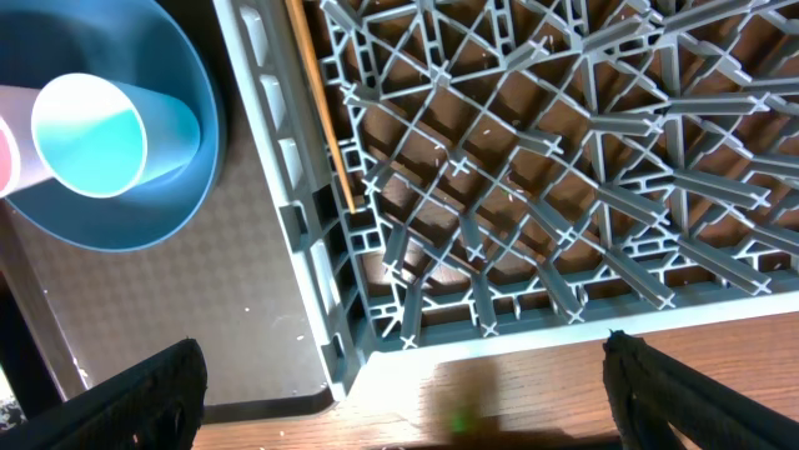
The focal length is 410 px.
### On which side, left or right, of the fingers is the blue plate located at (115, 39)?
left

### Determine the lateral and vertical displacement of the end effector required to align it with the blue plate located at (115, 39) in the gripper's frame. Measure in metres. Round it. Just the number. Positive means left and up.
[0.23, 0.07]

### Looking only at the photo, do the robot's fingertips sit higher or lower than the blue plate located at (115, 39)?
lower

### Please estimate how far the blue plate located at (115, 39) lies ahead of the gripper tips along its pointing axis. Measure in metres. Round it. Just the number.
0.28

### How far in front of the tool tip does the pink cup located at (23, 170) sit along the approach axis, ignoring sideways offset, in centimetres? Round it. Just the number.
18

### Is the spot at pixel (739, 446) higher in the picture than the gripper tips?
no

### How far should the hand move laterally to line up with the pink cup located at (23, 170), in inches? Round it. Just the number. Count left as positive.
10

